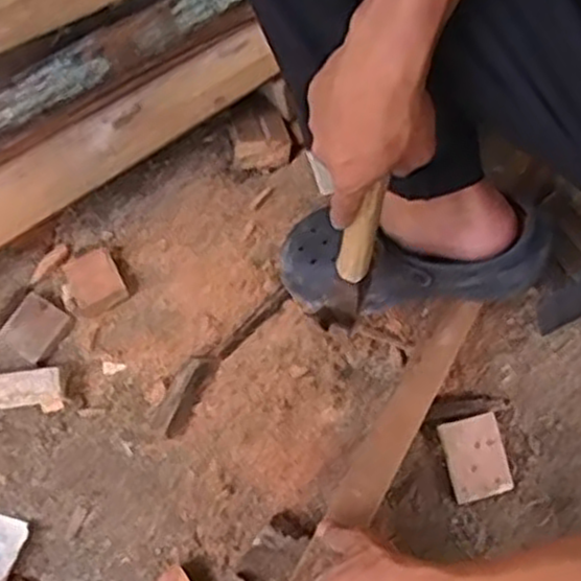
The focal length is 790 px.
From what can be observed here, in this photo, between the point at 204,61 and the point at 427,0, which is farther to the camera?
the point at 204,61

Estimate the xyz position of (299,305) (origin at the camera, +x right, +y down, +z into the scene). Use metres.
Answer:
(0.010, 0.017, 0.834)

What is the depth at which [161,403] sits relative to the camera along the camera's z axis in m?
0.794

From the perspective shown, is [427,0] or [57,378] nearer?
[427,0]

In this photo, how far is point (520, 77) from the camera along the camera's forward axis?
47.4 cm

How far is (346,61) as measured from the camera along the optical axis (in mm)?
480

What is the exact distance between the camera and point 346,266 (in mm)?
623

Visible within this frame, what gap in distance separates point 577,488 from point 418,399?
20.2 centimetres

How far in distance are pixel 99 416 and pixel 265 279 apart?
220 mm

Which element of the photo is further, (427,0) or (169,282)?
(169,282)

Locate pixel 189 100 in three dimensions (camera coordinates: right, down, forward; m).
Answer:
(-0.103, -0.196, 0.850)

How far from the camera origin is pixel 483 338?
2.684 ft

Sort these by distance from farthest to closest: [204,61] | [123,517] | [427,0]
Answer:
1. [204,61]
2. [123,517]
3. [427,0]

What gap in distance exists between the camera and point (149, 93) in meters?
0.862

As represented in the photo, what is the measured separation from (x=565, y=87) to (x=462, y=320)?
12.65 inches

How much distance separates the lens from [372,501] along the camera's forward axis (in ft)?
2.222

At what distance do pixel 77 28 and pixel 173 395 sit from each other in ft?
1.266

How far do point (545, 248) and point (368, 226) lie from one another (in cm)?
18.6

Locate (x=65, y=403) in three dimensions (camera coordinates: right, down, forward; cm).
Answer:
(-22.7, 11.6, 81.7)

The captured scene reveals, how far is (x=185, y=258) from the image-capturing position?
853 mm

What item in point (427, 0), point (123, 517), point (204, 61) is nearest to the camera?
point (427, 0)

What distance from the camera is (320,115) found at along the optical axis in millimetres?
507

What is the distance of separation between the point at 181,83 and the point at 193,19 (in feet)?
0.212
